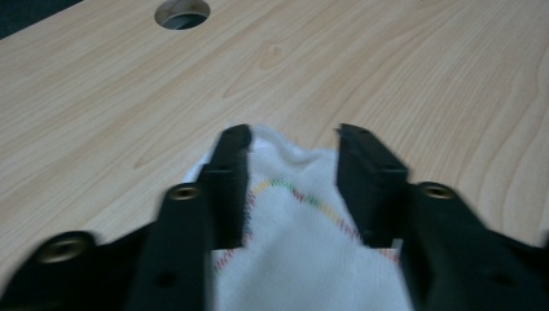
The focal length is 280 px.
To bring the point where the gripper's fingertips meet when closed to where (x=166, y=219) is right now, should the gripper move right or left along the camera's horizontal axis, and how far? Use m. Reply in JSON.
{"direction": "left", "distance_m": 0.036}

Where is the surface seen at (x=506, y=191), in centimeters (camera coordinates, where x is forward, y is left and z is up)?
(16.7, -13.9, -2.1)

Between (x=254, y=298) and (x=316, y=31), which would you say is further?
(x=316, y=31)

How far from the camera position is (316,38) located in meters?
0.235

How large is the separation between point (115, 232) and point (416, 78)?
227 mm

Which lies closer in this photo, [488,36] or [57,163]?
[57,163]

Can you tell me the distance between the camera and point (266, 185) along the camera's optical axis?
0.166 m

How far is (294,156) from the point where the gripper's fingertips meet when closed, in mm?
65

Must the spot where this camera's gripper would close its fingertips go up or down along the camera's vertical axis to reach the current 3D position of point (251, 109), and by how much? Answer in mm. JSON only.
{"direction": "up", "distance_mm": 34}

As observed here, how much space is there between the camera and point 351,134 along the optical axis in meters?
0.099

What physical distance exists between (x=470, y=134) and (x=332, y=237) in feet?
0.402

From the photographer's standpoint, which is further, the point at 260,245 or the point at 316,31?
the point at 316,31

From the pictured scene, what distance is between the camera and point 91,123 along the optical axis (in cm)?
18.7

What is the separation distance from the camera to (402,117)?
0.637 feet

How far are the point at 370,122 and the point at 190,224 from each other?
0.513 feet

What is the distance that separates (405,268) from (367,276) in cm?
7.9

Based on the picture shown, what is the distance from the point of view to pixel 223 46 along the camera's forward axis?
0.750 ft

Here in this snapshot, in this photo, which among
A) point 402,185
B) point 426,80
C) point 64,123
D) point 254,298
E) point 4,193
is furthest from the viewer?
point 426,80

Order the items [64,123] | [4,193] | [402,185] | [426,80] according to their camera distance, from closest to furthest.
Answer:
[402,185], [4,193], [64,123], [426,80]

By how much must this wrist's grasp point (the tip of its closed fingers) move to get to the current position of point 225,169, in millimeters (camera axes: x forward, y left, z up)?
(-30, 24, -2)

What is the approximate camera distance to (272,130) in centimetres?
18.7

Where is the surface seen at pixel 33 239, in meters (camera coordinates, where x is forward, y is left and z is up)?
(0.149, 0.129, -0.044)

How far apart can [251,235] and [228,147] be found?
73mm

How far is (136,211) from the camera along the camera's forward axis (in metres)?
0.157

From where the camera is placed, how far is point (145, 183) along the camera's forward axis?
0.166 meters

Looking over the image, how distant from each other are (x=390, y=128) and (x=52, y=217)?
0.211m

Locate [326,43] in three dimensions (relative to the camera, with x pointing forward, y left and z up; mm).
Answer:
(232, -43, 93)
